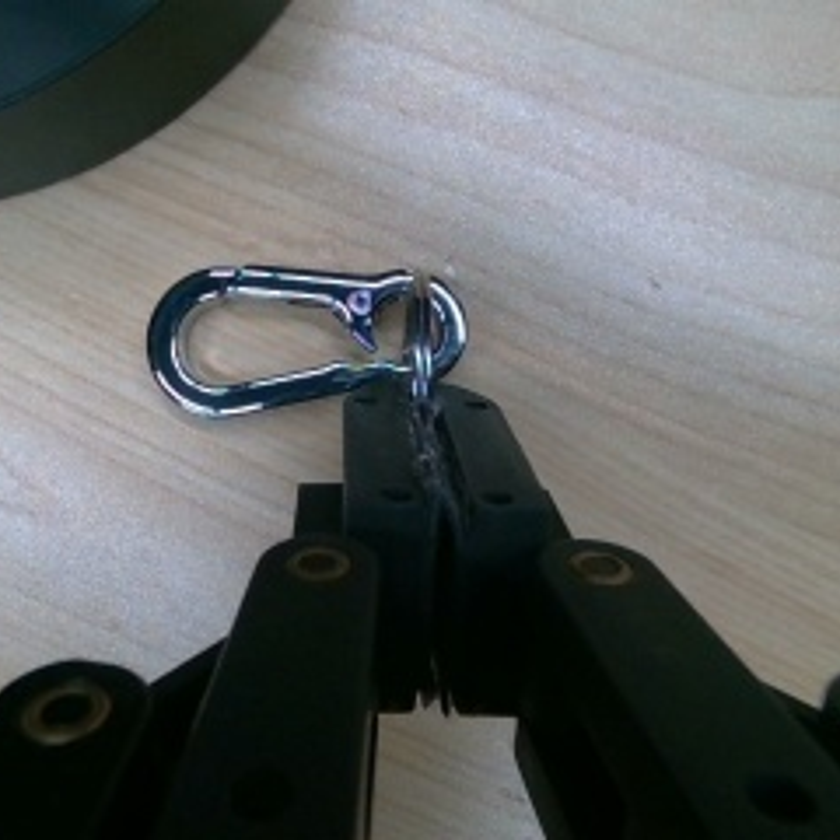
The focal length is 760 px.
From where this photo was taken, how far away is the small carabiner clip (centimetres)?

approx. 12.0 centimetres

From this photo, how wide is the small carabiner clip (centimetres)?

approx. 2.0 centimetres

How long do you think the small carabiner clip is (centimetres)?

approx. 5.0 centimetres

